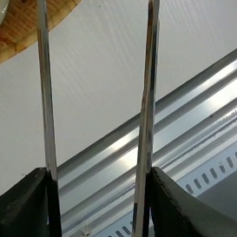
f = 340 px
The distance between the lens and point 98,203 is 37.1 cm.
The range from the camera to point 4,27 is 24.7 cm.
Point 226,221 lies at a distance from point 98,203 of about 29.3 cm.
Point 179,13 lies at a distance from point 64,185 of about 20.1 cm.
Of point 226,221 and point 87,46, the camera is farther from point 87,46.
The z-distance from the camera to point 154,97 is 33.7 cm.
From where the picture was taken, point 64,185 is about 35.0 cm away.
